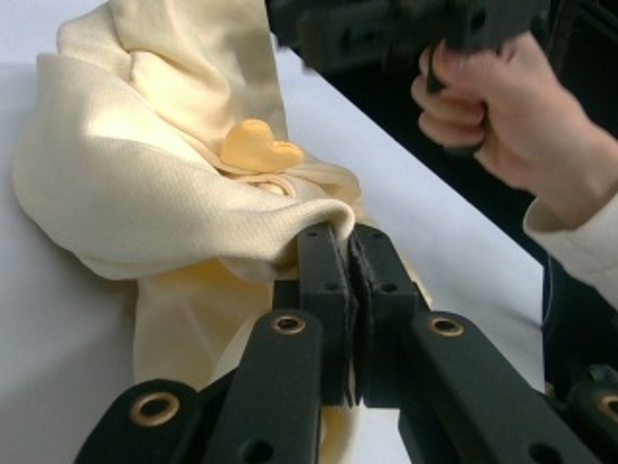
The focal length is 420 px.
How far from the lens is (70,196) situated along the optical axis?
0.134m

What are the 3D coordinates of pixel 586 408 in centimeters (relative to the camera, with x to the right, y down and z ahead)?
(3.7, 2.4, 5.6)

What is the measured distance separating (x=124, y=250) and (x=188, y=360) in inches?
1.57

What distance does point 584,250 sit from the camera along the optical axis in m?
0.280

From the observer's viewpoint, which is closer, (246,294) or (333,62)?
(246,294)

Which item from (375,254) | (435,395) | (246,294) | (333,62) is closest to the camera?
(435,395)

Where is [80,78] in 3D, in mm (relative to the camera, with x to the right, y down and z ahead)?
(-83, -56, 150)

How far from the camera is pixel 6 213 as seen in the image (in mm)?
171

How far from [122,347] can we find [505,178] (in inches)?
9.56

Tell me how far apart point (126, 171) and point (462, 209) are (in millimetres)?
474

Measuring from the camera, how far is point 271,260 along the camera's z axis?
10.7cm

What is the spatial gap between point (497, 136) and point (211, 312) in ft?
0.672

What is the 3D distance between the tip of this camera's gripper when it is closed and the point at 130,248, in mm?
58

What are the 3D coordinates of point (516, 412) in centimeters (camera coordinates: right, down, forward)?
(2.6, 2.2, 5.2)

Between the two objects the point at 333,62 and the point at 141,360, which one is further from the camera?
the point at 333,62

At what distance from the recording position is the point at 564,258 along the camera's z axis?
29.4 cm

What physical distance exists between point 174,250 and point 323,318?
4.5 cm

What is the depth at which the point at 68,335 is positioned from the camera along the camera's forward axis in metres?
0.152

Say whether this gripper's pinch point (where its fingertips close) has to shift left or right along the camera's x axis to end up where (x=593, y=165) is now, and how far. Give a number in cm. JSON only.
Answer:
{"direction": "right", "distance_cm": 16.1}

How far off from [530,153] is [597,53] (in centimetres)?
98.4

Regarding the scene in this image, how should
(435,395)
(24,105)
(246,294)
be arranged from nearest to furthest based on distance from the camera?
(435,395), (246,294), (24,105)

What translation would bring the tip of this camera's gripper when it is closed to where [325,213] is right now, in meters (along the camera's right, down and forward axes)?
(-0.004, -0.012, 0.005)

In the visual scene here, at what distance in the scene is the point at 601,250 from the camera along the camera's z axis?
0.910ft

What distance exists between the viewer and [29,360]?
0.139m

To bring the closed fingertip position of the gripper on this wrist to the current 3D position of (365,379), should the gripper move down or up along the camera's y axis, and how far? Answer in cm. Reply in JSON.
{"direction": "down", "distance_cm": 2.2}

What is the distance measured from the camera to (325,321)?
8.0 centimetres
